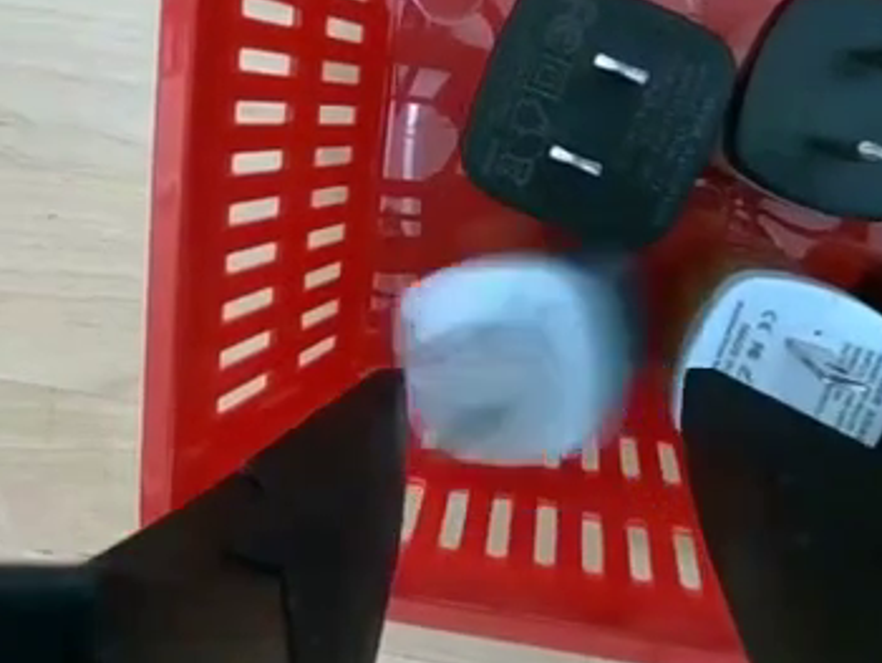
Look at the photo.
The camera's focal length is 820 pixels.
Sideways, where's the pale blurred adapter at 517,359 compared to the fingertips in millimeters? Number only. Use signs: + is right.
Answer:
-4
